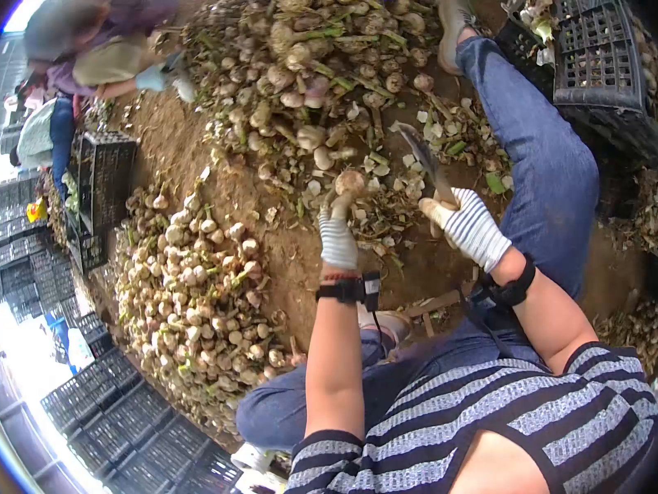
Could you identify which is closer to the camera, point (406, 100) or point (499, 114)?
point (499, 114)

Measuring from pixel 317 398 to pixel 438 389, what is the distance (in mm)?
169

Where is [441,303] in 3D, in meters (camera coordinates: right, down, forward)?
(0.304, 0.155, 0.620)

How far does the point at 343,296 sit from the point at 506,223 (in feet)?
0.950

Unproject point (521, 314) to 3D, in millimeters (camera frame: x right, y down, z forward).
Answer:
(268, 97, 268)

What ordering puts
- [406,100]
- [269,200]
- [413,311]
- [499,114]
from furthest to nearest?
[269,200] > [413,311] > [406,100] > [499,114]

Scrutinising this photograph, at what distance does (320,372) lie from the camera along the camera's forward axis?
33.4 cm

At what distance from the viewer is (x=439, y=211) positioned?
0.939 feet

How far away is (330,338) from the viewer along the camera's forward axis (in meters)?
0.350

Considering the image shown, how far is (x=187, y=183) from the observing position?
2.510ft

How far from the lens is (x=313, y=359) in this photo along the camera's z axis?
13.94 inches

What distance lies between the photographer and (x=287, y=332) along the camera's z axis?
78.6 cm

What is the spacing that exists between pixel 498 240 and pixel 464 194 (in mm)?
72

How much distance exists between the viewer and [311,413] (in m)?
0.308

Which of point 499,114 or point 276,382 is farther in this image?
point 276,382

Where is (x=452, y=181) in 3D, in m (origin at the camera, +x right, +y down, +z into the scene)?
(0.300, -0.156, 0.545)

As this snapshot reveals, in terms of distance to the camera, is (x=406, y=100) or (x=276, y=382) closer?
(x=276, y=382)

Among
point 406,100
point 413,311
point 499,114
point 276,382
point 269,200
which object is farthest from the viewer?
point 269,200

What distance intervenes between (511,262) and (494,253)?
0.084 ft

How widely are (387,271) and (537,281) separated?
16.40 inches

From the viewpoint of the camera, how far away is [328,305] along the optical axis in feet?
1.240

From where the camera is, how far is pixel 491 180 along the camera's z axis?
19.39 inches

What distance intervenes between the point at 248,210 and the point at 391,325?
50.9 cm
